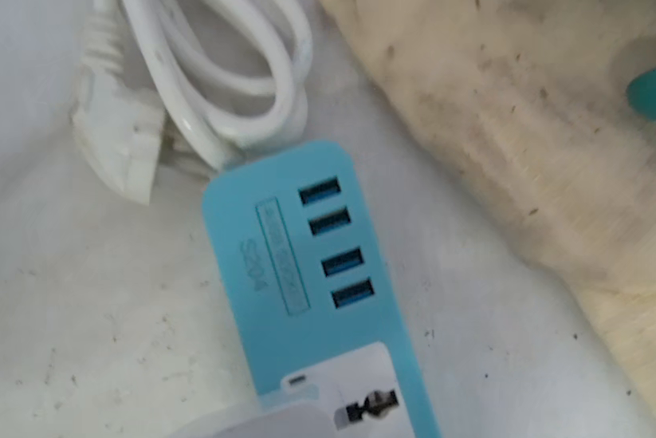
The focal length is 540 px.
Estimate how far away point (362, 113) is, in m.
0.201
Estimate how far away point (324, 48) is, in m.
0.203
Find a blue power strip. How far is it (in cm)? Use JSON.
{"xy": [285, 211], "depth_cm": 16.6}
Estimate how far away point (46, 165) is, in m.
0.197
